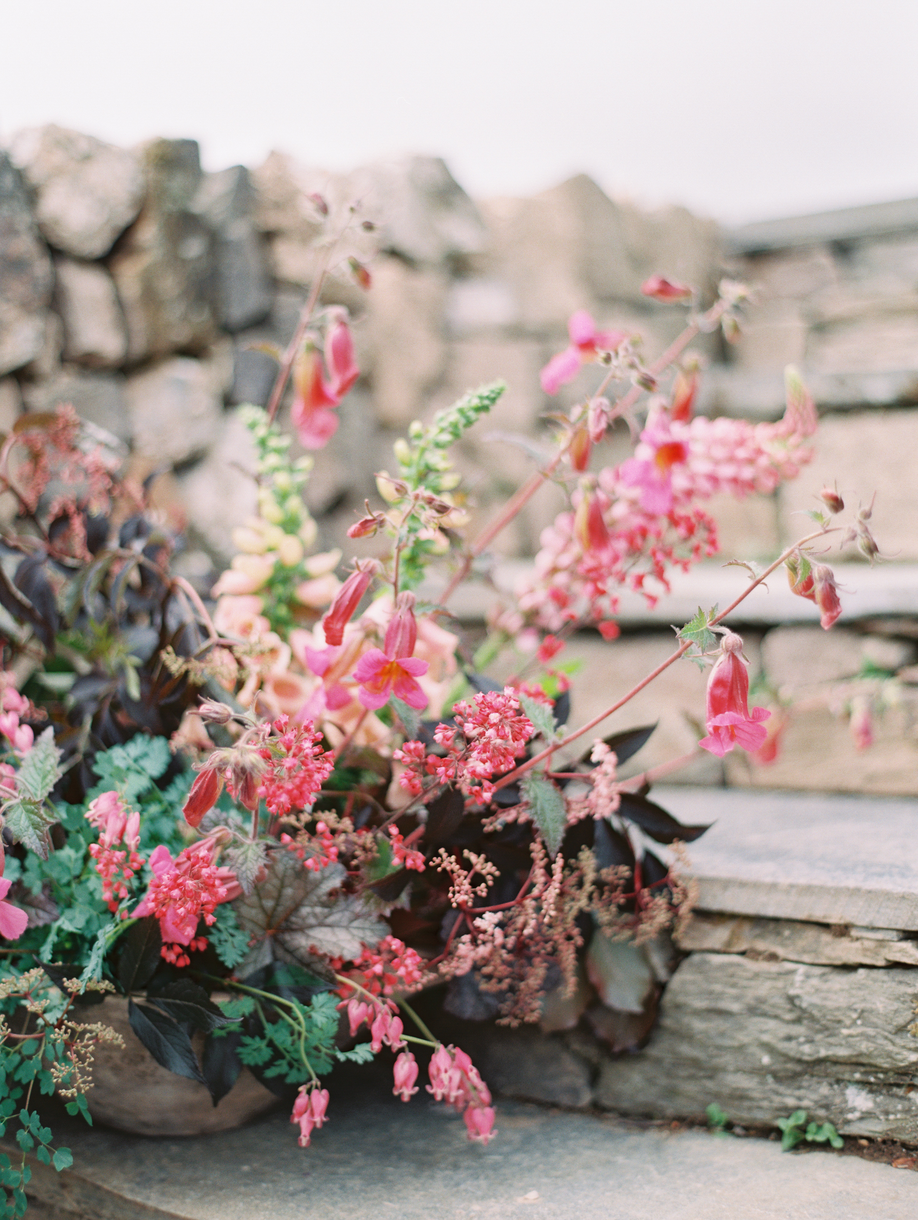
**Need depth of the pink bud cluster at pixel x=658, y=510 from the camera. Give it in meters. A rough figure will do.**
0.82 m.

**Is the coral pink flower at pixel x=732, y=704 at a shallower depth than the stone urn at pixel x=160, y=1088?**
Yep.

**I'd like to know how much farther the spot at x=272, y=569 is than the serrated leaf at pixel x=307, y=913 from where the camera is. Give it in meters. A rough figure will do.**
0.12 m.

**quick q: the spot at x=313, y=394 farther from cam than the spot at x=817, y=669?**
Nope.

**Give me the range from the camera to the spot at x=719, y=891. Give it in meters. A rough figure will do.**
0.87 m.

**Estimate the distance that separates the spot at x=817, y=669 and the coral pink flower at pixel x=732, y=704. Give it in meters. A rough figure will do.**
0.56 m.

